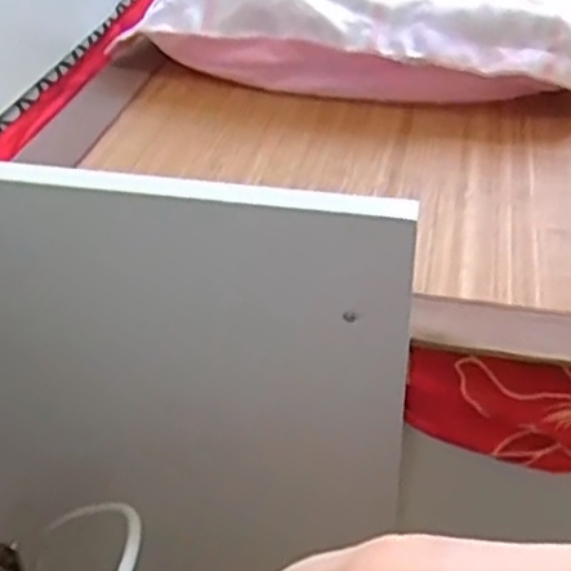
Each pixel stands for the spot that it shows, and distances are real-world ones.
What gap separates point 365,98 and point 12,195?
1.190 feet

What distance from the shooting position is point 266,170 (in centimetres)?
64.5

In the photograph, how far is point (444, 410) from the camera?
0.514m

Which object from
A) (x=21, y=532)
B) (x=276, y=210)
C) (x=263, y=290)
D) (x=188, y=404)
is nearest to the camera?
(x=276, y=210)

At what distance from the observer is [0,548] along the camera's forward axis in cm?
68.3

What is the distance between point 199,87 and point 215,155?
10.1 centimetres

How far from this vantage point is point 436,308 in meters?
0.508

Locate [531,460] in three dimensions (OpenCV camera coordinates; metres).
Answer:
(0.154, 0.110, 0.514)

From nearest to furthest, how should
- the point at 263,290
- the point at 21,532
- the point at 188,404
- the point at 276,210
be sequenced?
the point at 276,210
the point at 263,290
the point at 188,404
the point at 21,532

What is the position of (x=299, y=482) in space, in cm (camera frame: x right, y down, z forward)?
(1.0, 13.6, 58.3)

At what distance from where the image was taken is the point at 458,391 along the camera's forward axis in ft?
1.653

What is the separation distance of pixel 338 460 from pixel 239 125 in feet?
0.962

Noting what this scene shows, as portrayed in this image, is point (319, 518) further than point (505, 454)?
Yes

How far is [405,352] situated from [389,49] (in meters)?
0.303

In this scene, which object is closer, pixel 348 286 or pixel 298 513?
pixel 348 286

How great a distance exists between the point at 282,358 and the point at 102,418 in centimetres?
14.8

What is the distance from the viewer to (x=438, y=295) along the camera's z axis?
51.8cm

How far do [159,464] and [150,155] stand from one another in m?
0.237

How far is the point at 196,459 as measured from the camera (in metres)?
0.594

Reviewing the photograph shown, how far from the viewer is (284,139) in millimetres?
669

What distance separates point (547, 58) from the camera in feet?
2.184

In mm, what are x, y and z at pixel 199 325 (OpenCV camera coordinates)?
(-52, 24, 507)
